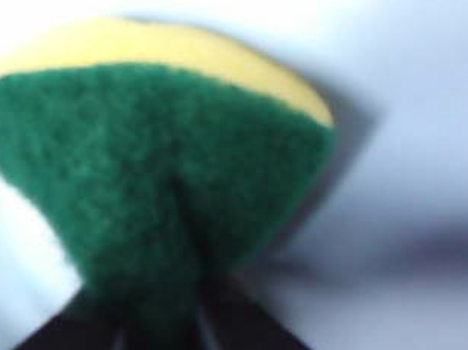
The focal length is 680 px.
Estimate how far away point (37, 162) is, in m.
0.110
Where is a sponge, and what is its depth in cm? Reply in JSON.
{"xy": [165, 146], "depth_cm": 10.9}
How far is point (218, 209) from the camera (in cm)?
11.6
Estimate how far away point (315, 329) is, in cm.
14.9
